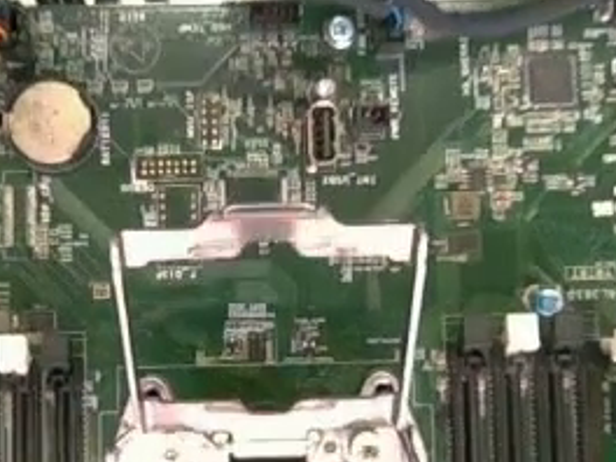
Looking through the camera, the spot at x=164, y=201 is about 22.4 centimeters away.
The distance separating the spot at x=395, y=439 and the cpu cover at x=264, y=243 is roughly 5.5 centimeters.
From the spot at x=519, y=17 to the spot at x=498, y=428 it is 9.7 centimeters.
